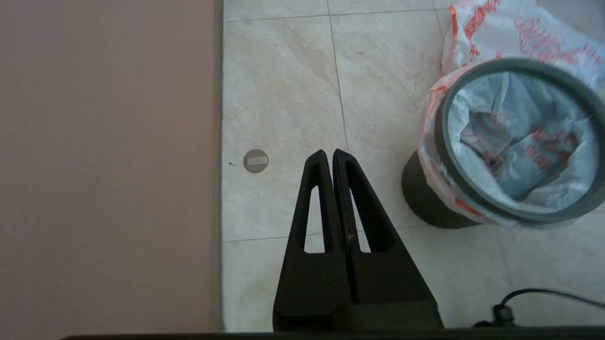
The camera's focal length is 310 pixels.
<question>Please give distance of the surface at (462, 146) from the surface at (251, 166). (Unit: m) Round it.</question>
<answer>0.45</answer>
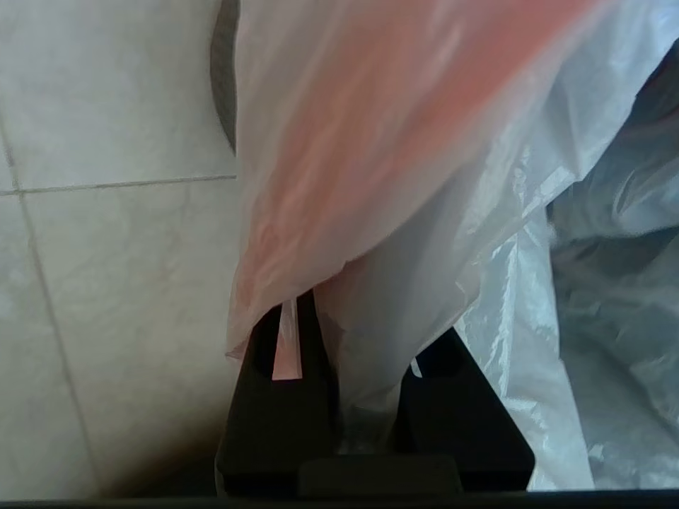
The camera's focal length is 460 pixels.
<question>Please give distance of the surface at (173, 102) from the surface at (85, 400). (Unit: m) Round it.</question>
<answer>0.29</answer>
